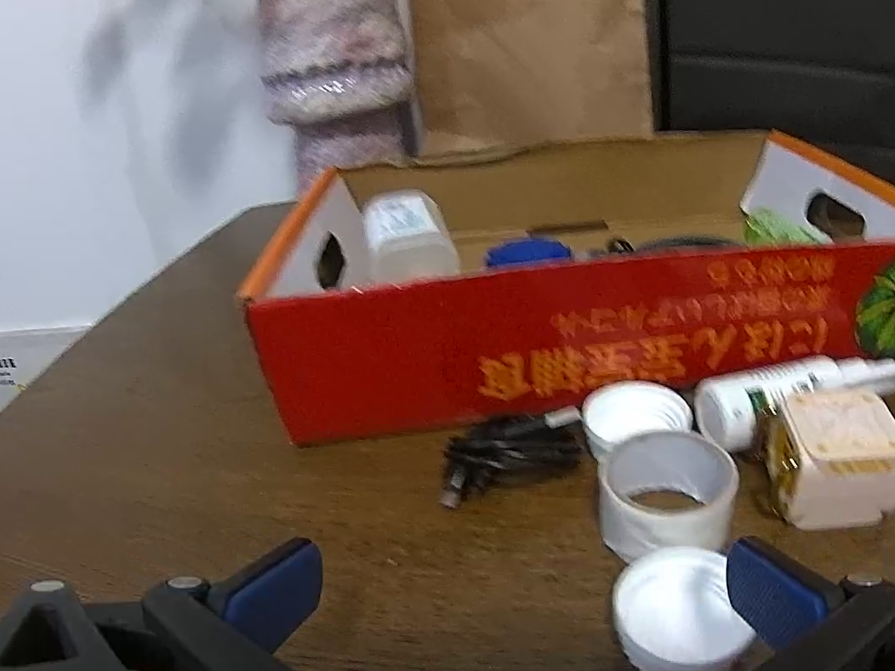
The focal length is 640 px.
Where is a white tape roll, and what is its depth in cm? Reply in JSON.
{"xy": [692, 465], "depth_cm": 21.4}
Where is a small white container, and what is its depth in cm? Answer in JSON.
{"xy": [408, 239], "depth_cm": 28.7}
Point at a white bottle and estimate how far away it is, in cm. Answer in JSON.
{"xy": [730, 404], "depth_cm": 22.6}
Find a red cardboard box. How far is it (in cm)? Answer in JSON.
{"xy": [356, 358], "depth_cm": 24.2}
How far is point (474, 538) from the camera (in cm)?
21.4
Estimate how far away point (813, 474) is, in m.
0.189
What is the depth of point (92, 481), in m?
0.250
